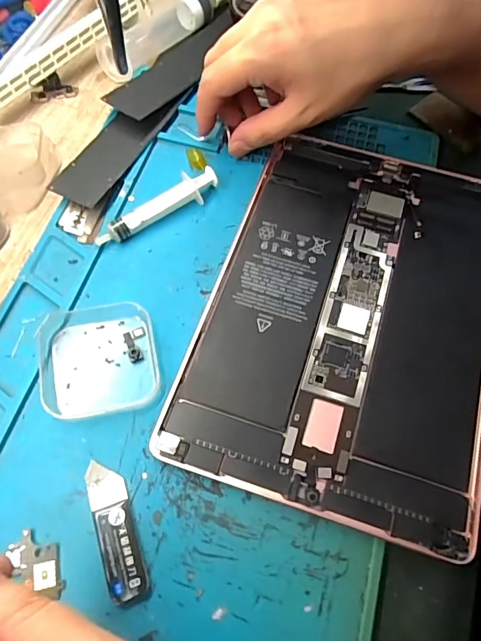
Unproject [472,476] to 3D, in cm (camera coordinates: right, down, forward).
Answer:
(12.4, 8.4, 23.2)

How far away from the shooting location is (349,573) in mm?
215

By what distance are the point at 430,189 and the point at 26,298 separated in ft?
0.922

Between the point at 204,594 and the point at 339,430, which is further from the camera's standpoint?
the point at 339,430

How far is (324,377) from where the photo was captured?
0.255 metres

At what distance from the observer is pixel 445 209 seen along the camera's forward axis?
30.5 cm

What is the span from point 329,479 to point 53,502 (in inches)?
5.67

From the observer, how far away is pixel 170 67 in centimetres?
36.0

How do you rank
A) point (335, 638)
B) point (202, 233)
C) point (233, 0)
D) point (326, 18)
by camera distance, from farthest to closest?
point (233, 0) → point (202, 233) → point (326, 18) → point (335, 638)

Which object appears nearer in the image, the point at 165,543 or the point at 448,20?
the point at 165,543

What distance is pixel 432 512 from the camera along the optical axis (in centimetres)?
22.2

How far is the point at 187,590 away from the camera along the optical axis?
8.39 inches

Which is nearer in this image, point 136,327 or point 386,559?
point 386,559

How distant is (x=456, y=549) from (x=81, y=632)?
174 mm

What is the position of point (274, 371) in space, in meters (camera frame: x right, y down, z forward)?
(0.020, 0.030, 0.258)

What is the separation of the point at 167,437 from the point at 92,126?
0.250m

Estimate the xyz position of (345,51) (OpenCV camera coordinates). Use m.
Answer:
(0.059, -0.151, 0.249)

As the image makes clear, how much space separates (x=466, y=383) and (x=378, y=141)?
0.192 m

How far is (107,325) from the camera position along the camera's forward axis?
0.268m

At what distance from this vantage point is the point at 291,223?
11.74 inches

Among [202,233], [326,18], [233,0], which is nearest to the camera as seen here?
[326,18]

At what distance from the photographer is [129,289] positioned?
0.926ft

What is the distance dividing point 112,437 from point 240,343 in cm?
8.9
